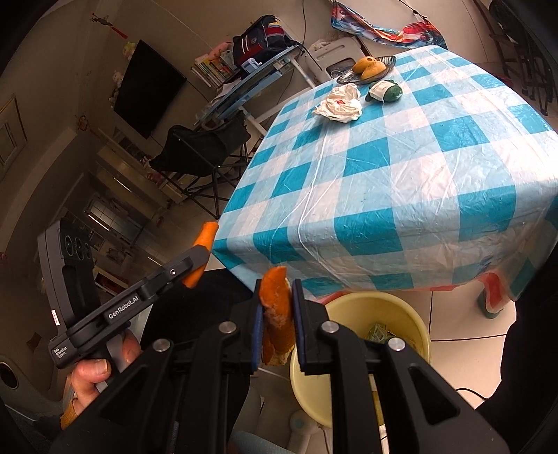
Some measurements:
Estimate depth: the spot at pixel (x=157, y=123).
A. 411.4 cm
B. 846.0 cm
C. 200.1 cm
C.

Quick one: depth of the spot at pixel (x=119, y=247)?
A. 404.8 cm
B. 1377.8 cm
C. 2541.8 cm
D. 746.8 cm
A.

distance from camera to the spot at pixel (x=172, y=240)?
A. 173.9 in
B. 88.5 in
B.

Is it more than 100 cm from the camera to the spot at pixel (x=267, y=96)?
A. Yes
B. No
A.

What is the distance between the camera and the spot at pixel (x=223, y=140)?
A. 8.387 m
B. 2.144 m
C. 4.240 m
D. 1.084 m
D.

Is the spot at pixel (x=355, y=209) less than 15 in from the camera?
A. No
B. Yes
B.

